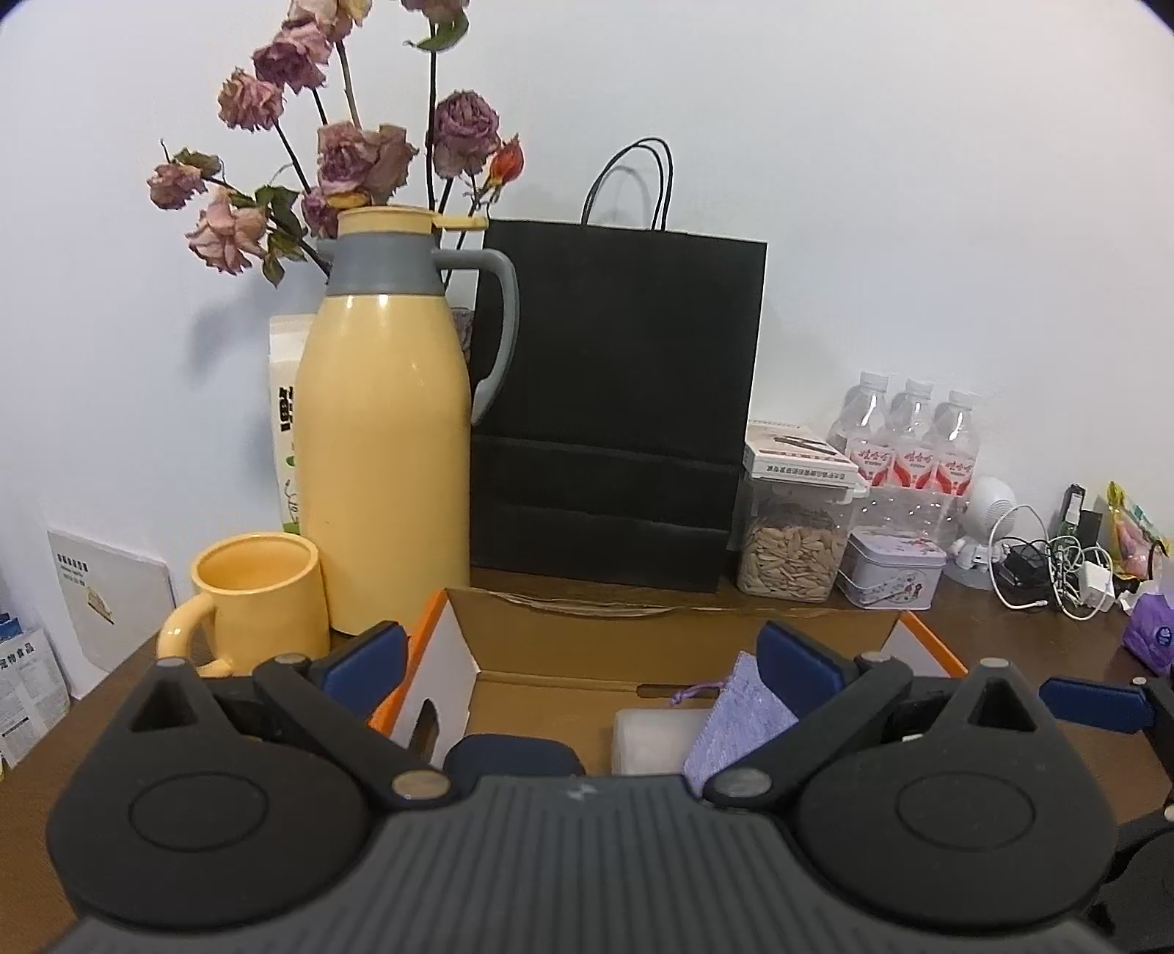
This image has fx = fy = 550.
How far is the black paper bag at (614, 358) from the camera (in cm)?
50.6
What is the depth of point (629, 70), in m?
0.470
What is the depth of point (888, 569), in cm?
48.0
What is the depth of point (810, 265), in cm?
52.6
